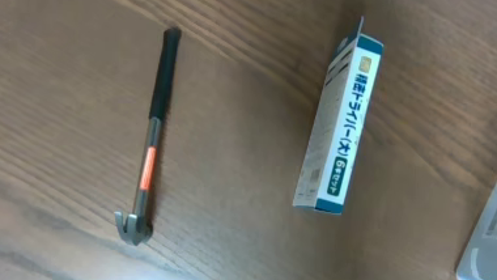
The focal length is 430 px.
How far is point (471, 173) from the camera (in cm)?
39.7
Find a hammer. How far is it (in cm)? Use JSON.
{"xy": [135, 229], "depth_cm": 31.3}
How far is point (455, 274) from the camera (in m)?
0.387
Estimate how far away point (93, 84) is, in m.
0.369
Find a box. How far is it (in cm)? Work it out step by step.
Location: (356, 59)
Opposite edges: (316, 210), (362, 34)
Apparent size = sqrt((362 - 316)^2 + (210 - 34)^2) = 182 px
True size: about 13.4 cm
Depth = focal length * true size / apparent size = 430 * 13.4 / 182 = 31.7 cm
